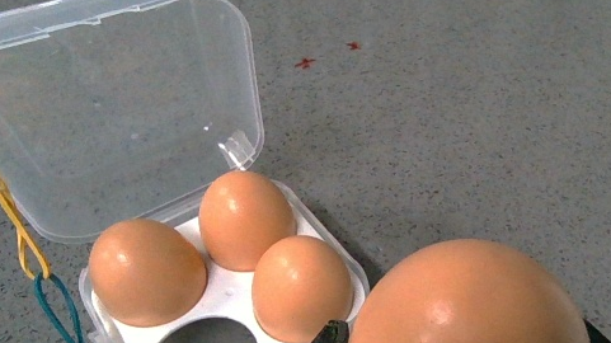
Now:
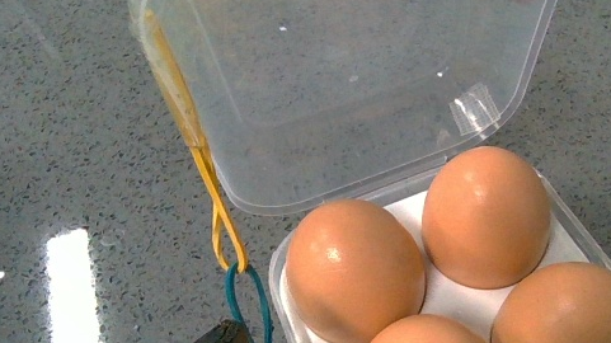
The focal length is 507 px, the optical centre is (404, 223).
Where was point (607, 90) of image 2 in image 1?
[364, 126]
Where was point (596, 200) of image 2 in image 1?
[353, 206]
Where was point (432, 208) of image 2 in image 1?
[203, 220]
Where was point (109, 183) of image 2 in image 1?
out of view
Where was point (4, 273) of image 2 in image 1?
out of view
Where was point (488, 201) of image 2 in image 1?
[236, 208]
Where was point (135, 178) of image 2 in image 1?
out of view
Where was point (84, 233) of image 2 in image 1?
out of view
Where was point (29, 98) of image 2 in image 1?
out of view
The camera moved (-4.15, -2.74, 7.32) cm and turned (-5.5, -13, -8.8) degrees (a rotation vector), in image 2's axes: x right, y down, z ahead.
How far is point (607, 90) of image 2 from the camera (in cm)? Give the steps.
Same point in image 1: (364, 126)
Lens distortion: small
Corrected for the turn = (364, 126) rotated by (5.5, 13, 8.8) degrees = (500, 77)
Parallax in x = 500 - 607 = -107 px
Pixels from centre = 500 - 404 = 96 px
Depth = (focal length * move right - pixels from centre * move ahead) / parallax = (507 * (-4.15) - 96 * 7.32) / (-107) = (-2104.05 - 702.72) / (-107) = -2806.77 / (-107) = 26.2 cm
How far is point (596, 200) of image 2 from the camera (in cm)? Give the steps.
Same point in image 1: (353, 206)
Lens distortion: small
Corrected for the turn = (353, 206) rotated by (5.5, 13, 8.8) degrees = (475, 158)
Parallax in x = 475 - 596 = -121 px
Pixels from centre = 475 - 404 = 71 px
Depth = (focal length * move right - pixels from centre * move ahead) / parallax = (507 * (-4.15) - 71 * 7.32) / (-121) = (-2104.05 - 519.72) / (-121) = -2623.77 / (-121) = 21.7 cm
